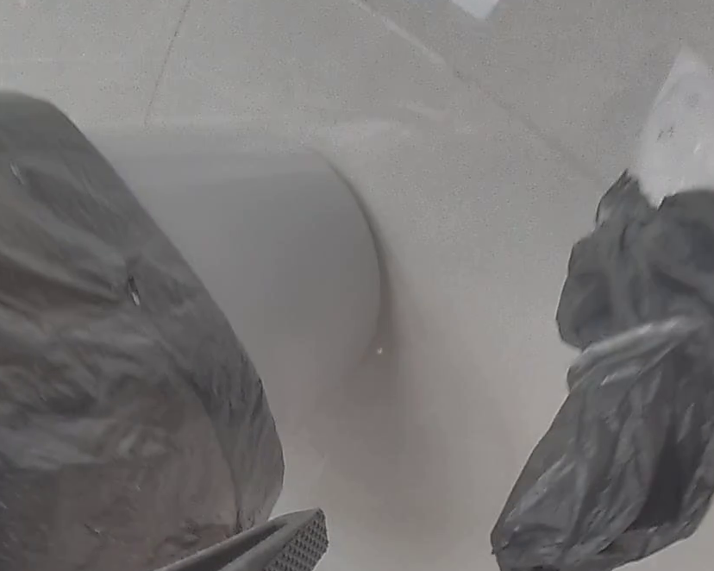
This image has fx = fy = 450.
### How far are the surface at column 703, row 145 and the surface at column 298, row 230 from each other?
~18.9 centimetres

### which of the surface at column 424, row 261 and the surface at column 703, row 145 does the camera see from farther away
the surface at column 424, row 261

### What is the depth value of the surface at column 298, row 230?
~21.4 centimetres

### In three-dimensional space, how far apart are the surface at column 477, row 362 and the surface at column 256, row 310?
~13.3 centimetres

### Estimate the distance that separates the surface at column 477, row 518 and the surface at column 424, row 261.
~18.9 centimetres

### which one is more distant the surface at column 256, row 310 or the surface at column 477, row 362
the surface at column 477, row 362

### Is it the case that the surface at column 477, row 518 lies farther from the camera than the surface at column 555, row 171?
yes

